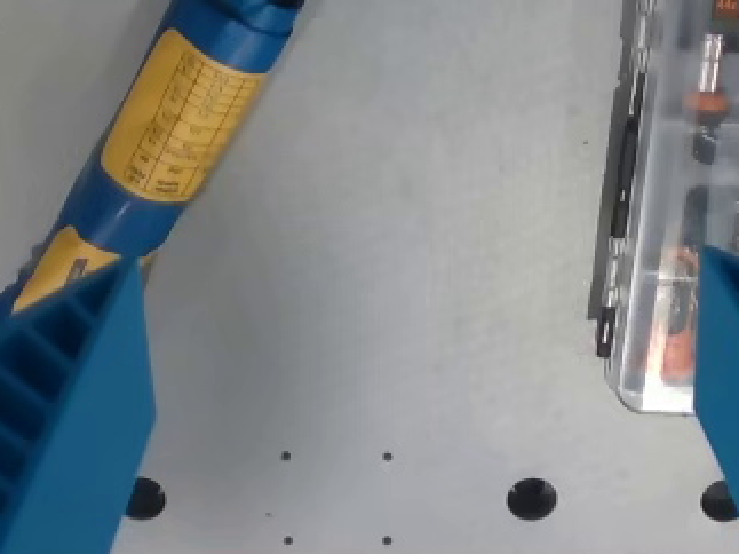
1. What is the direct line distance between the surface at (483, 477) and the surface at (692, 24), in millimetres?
~183 millimetres
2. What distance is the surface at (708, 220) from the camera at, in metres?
~0.434 metres
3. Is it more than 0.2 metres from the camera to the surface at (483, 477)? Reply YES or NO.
YES
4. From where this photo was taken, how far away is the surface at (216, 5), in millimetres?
~392 millimetres
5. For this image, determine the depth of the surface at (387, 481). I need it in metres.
~0.501 metres
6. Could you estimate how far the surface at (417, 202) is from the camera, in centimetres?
~45.2 centimetres
